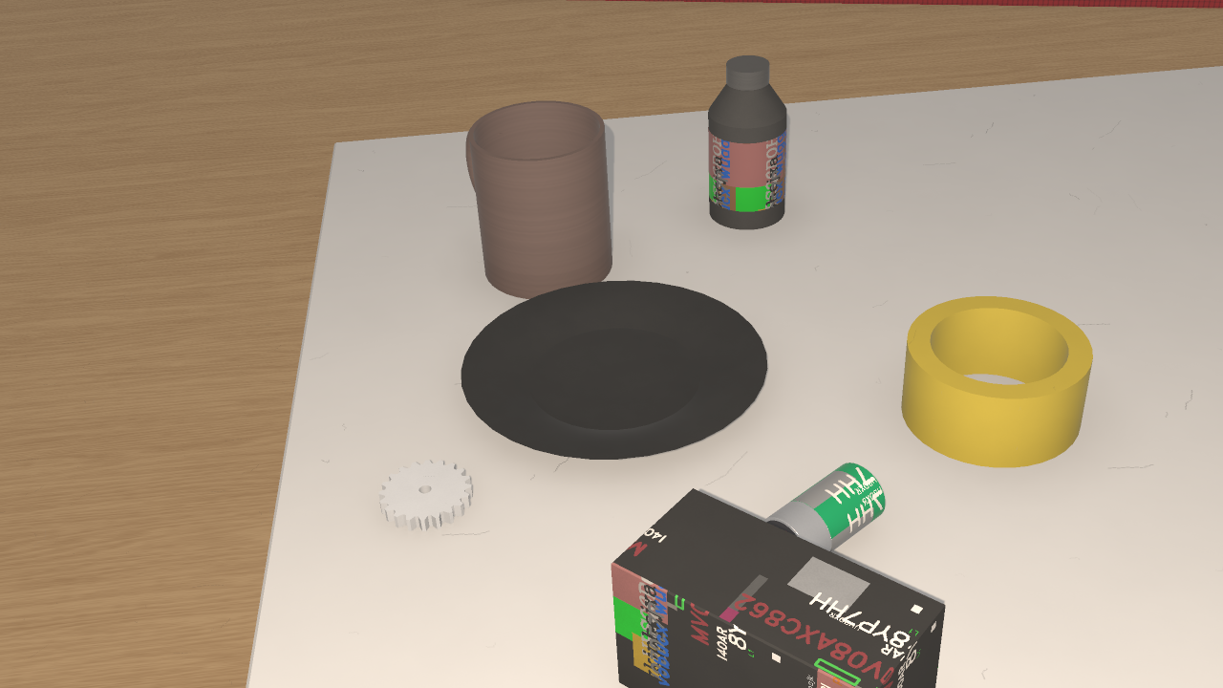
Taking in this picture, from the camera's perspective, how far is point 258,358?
2323 millimetres

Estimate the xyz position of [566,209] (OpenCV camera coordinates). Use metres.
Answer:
(-0.030, -0.087, 0.899)

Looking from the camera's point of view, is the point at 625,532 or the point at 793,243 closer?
the point at 625,532

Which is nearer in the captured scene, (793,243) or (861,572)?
(861,572)

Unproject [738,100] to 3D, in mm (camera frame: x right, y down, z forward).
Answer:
(87, -167, 953)

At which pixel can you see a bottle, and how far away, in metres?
[747, 148], 0.960 metres

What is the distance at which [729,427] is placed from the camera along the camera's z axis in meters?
0.810

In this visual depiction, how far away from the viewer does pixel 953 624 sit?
2.213ft

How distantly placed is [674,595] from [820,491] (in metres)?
0.146

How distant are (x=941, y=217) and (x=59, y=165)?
8.012 ft

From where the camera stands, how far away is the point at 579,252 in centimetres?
92.1

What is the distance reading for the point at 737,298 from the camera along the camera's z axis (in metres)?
0.924

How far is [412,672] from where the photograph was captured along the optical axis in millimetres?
667

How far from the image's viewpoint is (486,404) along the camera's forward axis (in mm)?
818

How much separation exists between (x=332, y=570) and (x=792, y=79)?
2575 millimetres

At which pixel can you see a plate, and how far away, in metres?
(613,370), 0.856 metres

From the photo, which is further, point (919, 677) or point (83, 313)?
point (83, 313)

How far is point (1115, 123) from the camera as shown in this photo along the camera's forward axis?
110.6 centimetres

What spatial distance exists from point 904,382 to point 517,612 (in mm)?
267
